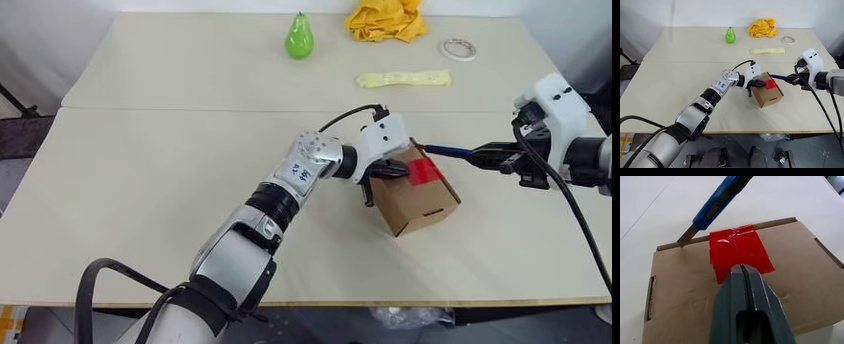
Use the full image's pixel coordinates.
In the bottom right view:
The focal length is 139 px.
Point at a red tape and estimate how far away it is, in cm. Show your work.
Location: (739, 251)
Opposite edges: (710, 259), (763, 246)
Size in pixels = sqrt((763 - 710)^2 + (259 - 246)^2) = 55 px
True size: about 4.9 cm
Depth = focal length * true size / size in pixels = 139 * 4.9 / 55 = 12.4 cm
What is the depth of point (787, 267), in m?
0.112
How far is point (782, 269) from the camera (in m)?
0.111
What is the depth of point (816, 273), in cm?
10.7
